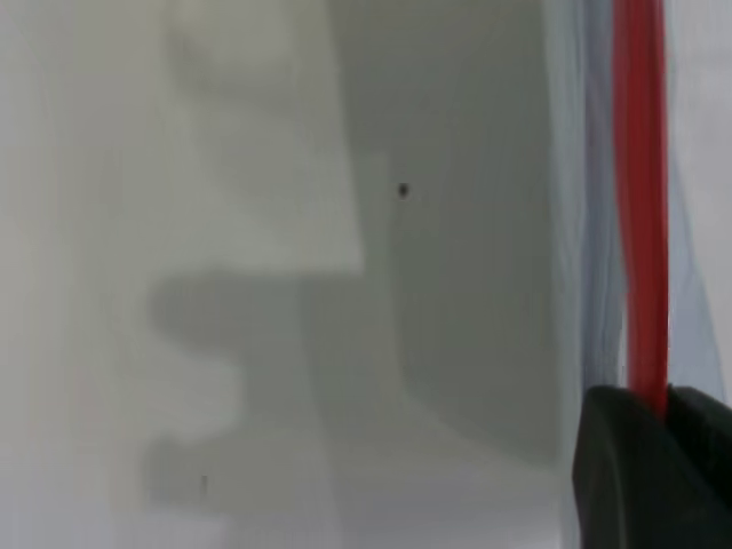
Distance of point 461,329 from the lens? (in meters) ~0.269 meters
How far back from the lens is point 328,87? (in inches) ~10.3 inches
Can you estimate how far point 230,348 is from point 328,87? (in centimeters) ~10.3 centimeters
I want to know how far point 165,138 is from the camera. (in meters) ~0.251 meters
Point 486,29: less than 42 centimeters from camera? yes
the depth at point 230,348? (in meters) ~0.254 meters
